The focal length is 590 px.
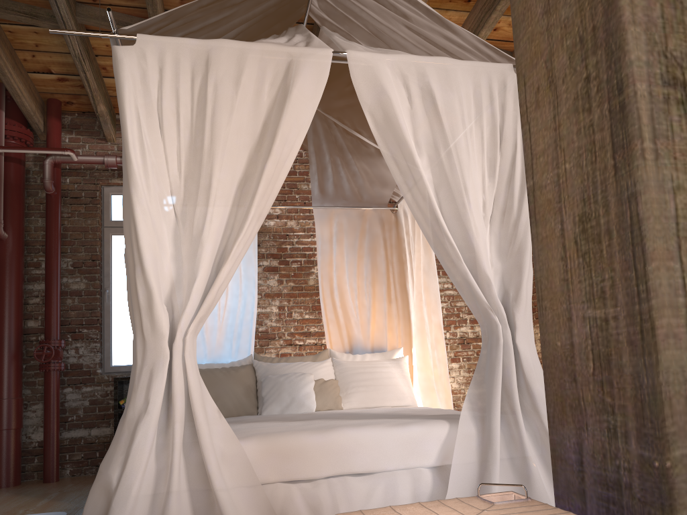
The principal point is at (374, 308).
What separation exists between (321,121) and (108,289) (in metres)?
2.78

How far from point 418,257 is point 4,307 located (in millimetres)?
3508

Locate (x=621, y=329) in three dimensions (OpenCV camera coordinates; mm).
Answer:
(336, 28, 799)

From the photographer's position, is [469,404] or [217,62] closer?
[217,62]

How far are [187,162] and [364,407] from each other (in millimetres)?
2387

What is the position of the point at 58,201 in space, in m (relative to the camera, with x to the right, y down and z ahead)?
(-2.80, -0.95, 5.25)

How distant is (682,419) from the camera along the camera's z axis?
73 centimetres

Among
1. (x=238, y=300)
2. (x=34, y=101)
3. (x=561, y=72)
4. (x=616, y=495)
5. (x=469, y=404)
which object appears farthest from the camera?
(x=34, y=101)

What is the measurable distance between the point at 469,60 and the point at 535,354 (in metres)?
1.48

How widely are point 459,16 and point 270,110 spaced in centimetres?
284

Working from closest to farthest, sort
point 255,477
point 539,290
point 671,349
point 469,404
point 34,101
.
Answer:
point 671,349 → point 539,290 → point 255,477 → point 469,404 → point 34,101

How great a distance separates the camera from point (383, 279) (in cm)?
481

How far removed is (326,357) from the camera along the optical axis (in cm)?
457

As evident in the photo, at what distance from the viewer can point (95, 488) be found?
2110 mm

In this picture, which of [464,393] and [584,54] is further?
[464,393]

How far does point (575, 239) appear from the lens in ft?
2.94

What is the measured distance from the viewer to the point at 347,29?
3.12 meters

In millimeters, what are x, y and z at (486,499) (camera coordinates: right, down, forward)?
(192, 319, 989)

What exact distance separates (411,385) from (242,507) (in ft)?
7.89

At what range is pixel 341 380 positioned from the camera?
14.3 feet

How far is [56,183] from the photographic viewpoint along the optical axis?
17.3 feet

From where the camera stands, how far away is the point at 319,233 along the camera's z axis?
15.5 ft

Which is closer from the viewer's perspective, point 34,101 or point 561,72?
point 561,72
